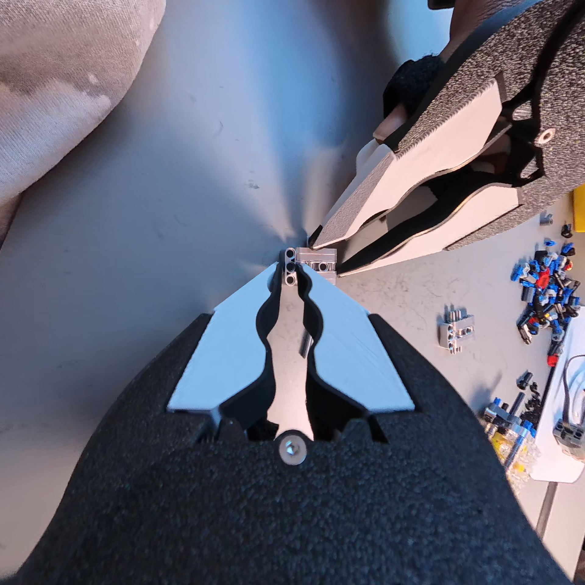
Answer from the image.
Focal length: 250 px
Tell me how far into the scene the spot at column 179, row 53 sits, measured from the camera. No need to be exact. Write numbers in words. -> Five inches
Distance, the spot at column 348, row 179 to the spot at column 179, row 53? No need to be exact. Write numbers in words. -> Five inches
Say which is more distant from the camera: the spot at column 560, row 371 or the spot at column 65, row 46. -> The spot at column 560, row 371
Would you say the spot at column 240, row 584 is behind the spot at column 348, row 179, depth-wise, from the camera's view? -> No
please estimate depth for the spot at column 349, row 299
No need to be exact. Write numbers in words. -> Four inches
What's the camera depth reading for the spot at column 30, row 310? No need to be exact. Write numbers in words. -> Four inches
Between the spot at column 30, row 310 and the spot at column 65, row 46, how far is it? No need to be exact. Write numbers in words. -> Four inches
